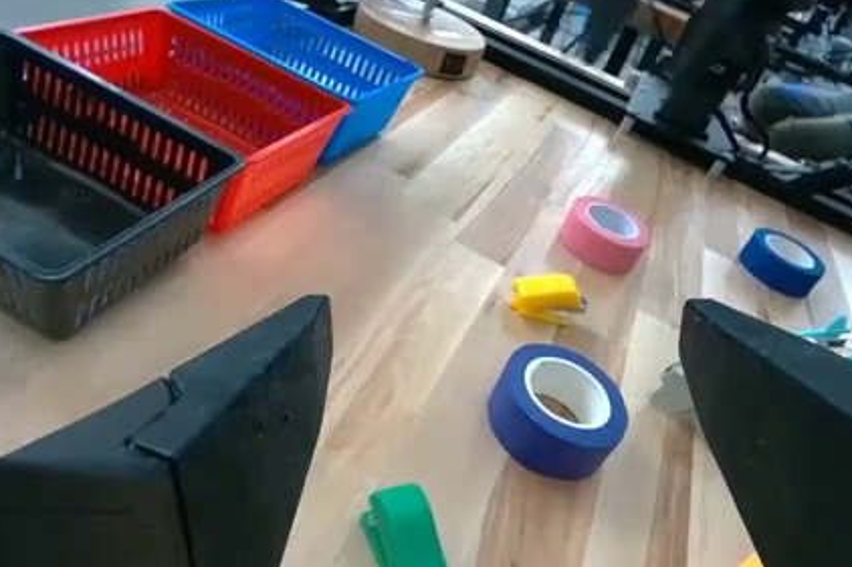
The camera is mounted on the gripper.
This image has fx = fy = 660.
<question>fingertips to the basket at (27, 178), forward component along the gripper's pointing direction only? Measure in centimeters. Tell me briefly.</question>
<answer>22.8 cm along the approach axis.</answer>
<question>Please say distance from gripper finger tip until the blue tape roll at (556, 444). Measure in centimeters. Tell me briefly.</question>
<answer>About 19.5 cm from the blue tape roll at (556, 444).</answer>
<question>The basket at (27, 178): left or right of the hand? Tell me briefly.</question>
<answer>I'm going with left.</answer>
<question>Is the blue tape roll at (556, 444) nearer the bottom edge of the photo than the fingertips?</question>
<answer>Yes.</answer>
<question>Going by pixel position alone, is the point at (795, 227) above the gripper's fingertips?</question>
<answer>Yes.</answer>
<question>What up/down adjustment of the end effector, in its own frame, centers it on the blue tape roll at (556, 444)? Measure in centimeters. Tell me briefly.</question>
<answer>Go 13.2 cm down.</answer>
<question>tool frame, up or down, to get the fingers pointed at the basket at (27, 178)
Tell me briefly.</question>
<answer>Move the gripper down.</answer>
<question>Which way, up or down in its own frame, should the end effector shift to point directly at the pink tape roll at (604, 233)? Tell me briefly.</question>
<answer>Move down.</answer>
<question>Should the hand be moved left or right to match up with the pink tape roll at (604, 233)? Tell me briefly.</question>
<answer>right</answer>
